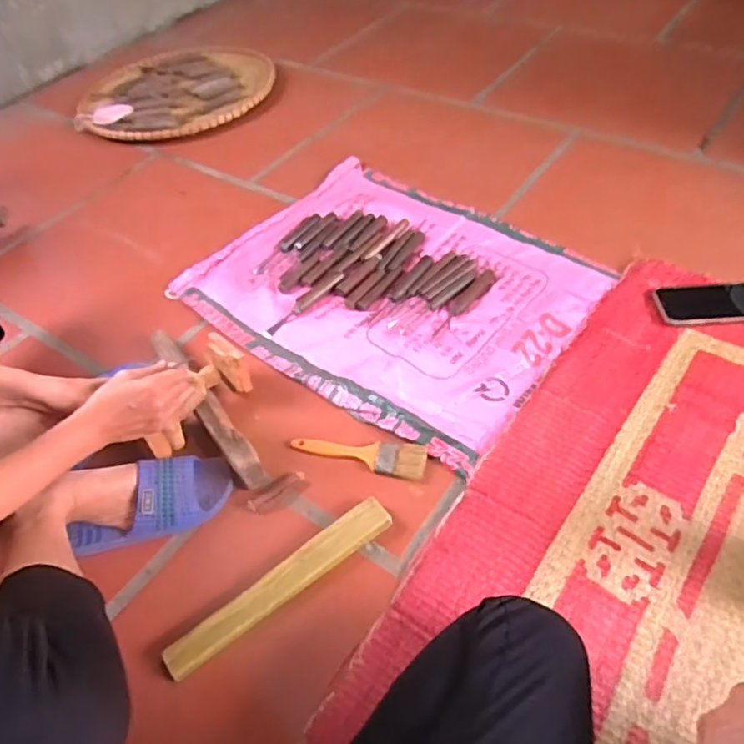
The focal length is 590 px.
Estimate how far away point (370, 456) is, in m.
0.772
